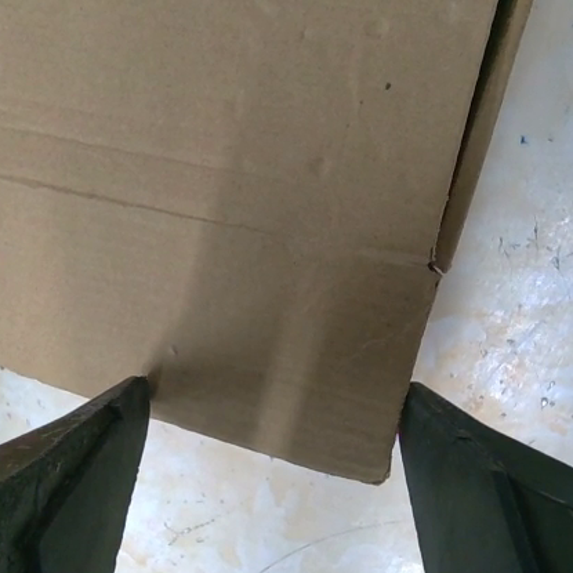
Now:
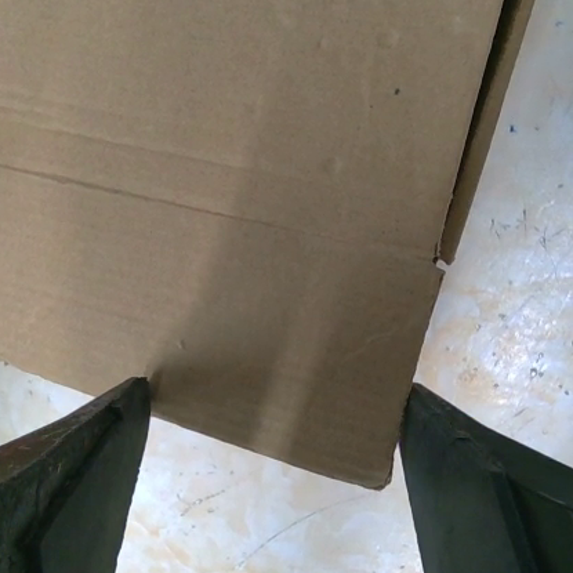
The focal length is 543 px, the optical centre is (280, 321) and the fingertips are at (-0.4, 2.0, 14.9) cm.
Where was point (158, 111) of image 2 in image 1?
[131, 108]
